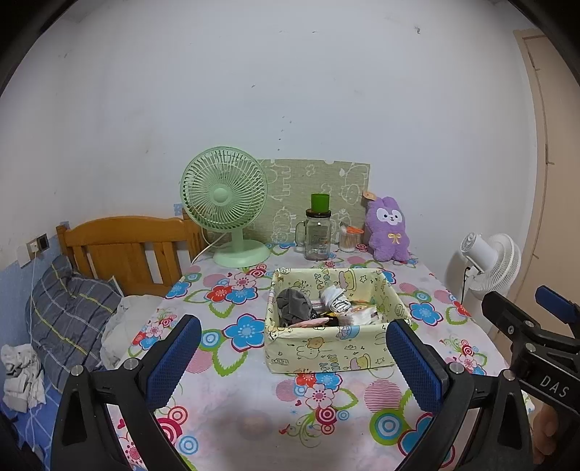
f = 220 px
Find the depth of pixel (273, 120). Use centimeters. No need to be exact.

61 centimeters

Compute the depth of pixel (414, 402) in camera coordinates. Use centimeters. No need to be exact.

22 centimeters

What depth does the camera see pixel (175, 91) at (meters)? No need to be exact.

0.54 meters

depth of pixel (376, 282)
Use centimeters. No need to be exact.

38 centimeters

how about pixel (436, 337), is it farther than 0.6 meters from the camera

no

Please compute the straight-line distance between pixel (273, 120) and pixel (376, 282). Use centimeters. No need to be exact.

56 centimeters

